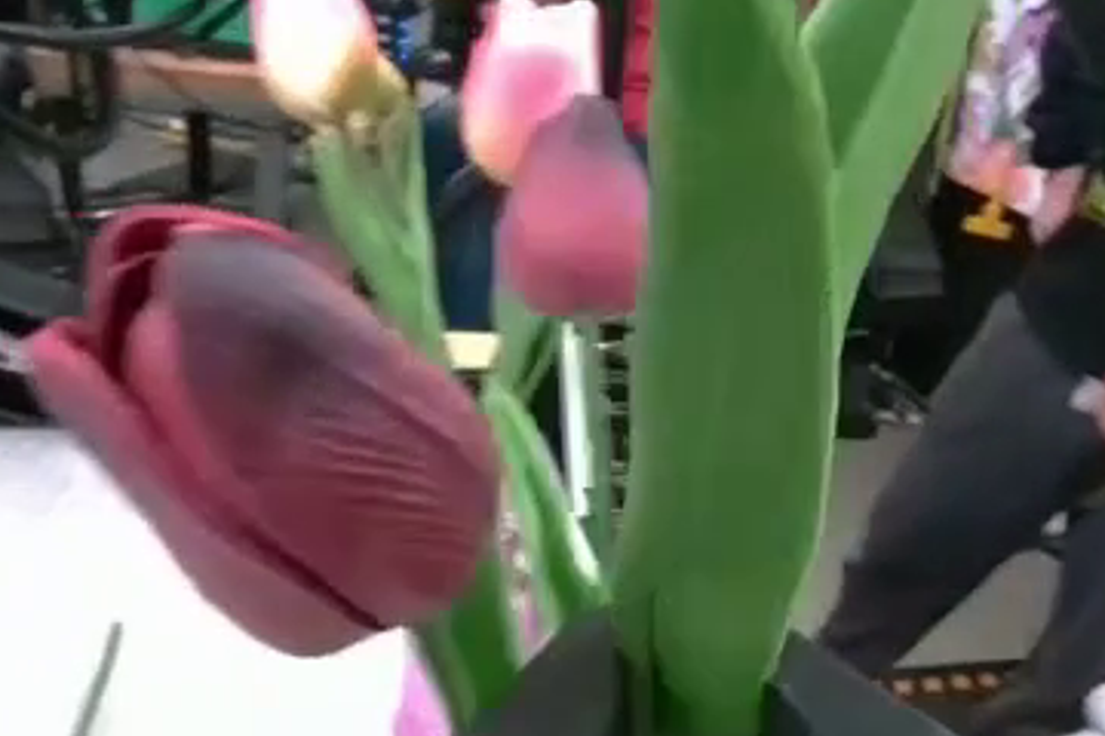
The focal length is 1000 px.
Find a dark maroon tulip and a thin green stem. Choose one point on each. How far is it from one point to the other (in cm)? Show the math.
Dark maroon tulip: at (578, 200), depth ~ 18.5 cm
Thin green stem: at (115, 642), depth ~ 49.4 cm
Difference across the image ~ 26.8 cm
Depth difference = 49.4 - 18.5 = 30.9 cm
Distance = sqrt(difference across the image**2 + depth difference**2) = sqrt(26.8**2 + 30.9**2) = 40.9 cm
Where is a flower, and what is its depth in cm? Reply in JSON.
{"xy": [290, 443], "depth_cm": 7.8}
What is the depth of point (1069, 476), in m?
1.122
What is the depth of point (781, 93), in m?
0.071
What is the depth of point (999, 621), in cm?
195.4
